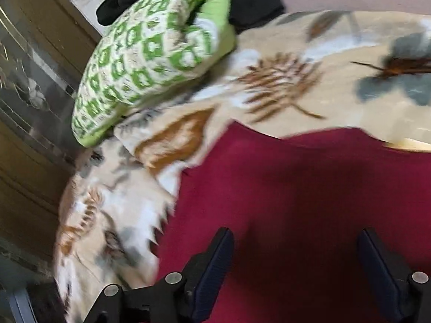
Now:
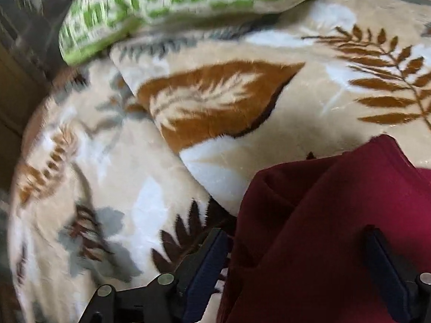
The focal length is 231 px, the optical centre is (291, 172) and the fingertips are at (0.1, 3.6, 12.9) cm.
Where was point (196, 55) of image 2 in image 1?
[164, 119]
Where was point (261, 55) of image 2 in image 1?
[197, 107]
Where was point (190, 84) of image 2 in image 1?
[162, 138]
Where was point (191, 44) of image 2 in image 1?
[161, 113]
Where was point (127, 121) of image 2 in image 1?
[132, 173]
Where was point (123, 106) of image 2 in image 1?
[127, 164]
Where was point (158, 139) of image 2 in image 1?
[147, 176]
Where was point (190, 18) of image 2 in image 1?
[156, 95]
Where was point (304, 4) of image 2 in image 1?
[224, 59]
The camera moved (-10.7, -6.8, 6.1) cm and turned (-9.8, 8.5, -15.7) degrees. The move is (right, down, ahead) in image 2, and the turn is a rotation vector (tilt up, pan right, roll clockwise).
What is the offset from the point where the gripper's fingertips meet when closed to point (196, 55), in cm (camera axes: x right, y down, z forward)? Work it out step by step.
In image 1: (164, 119)
Lens distortion: too large to triangulate
Depth ≈ 20.1 cm
Right of the camera ≈ -9.8 cm
Down from the camera ≈ -12.0 cm
From the fingertips = (right, down, depth) - fingertips = (-9.8, -12.0, 20.1) - (0.1, 3.6, 12.9) = (-9.9, -15.6, 7.2) cm
Is that point where the fingertips would close? no
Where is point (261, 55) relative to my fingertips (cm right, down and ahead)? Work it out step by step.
In image 1: (197, 107)
Lens distortion: too large to triangulate
Depth ≈ 19.0 cm
Right of the camera ≈ -2.7 cm
Down from the camera ≈ -10.6 cm
From the fingertips = (right, down, depth) - fingertips = (-2.7, -10.6, 19.0) - (0.1, 3.6, 12.9) = (-2.8, -14.2, 6.1) cm
Is that point where the fingertips would close? no
